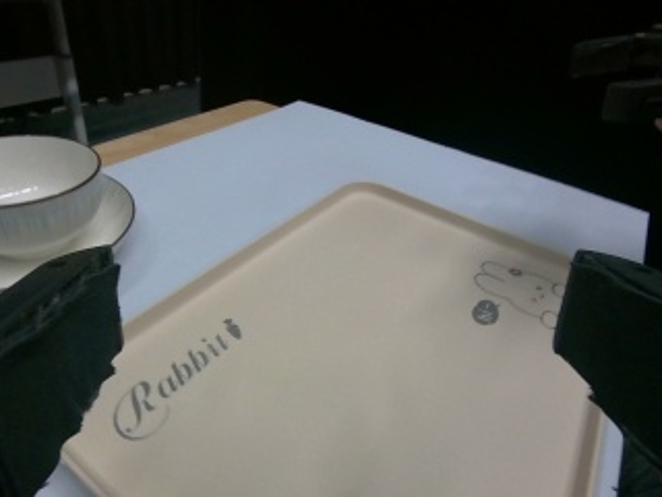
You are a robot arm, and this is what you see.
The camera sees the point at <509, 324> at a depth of 348 mm.
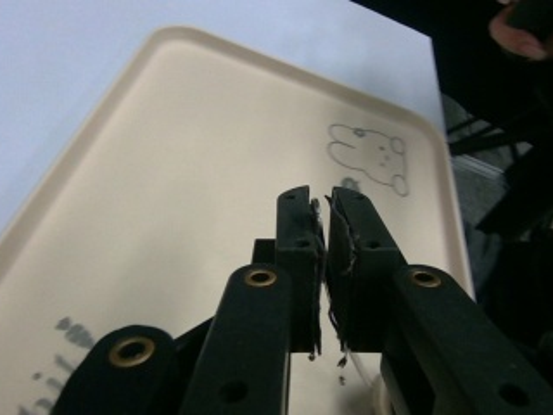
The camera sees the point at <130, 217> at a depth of 215 mm.
